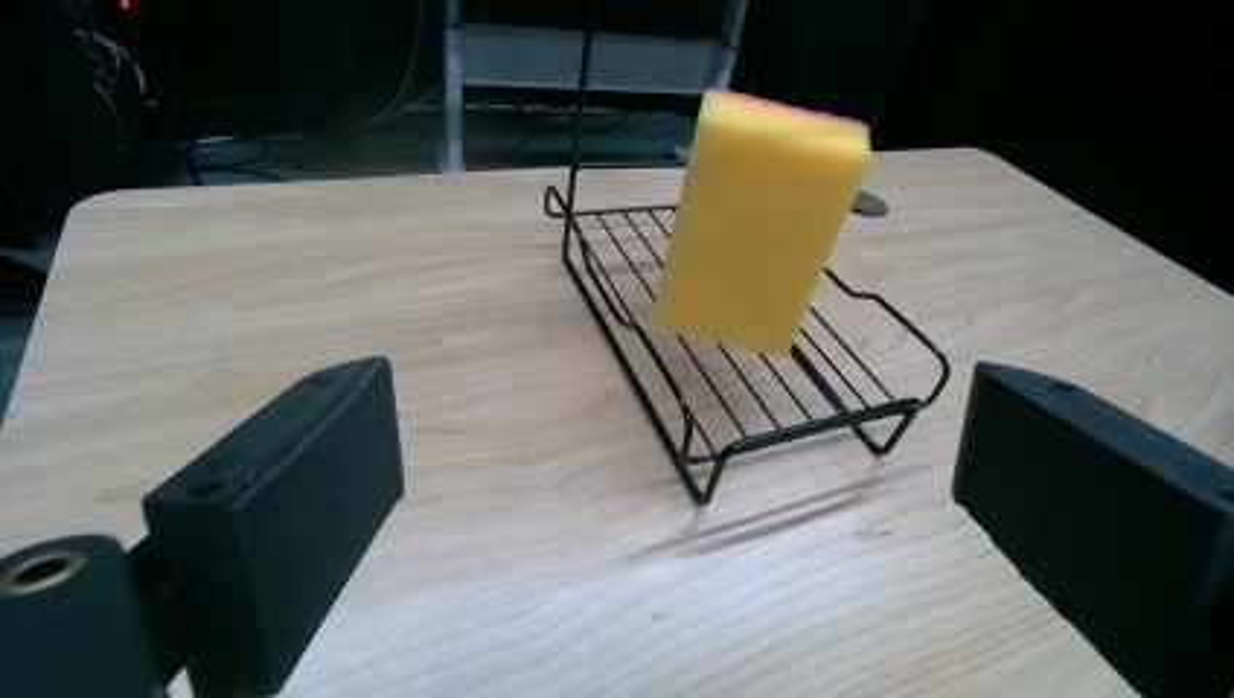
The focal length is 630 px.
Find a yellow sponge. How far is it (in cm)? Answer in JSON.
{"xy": [778, 155], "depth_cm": 24.8}
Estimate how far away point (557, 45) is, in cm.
158.9
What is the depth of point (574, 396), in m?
0.320
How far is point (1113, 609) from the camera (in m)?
0.069
